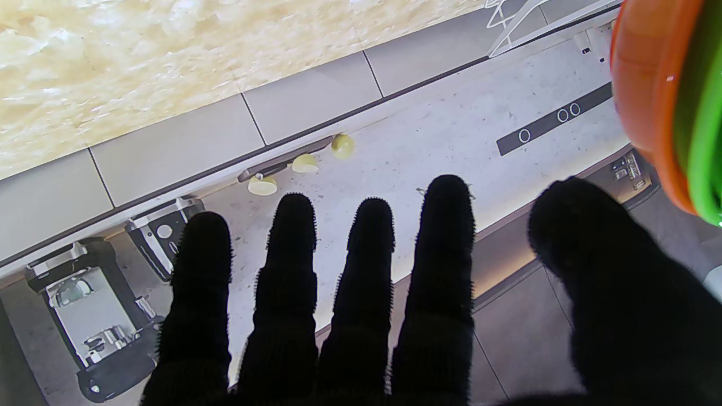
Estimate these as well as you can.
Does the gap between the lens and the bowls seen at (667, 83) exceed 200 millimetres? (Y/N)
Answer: N
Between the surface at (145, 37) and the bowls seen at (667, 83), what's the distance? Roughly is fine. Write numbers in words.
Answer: Three hundred thirty-four millimetres
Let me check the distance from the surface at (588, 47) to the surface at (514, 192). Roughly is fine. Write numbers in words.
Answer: Four hundred twenty-seven millimetres
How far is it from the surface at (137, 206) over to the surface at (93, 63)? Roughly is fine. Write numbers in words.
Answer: Two hundred twenty-nine millimetres
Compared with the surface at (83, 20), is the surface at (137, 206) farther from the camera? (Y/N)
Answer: Y
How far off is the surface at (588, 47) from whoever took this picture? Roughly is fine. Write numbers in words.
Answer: Seven hundred seventy-six millimetres
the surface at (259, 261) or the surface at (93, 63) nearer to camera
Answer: The surface at (93, 63)
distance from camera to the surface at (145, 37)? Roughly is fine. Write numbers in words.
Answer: Two hundred fifty-one millimetres
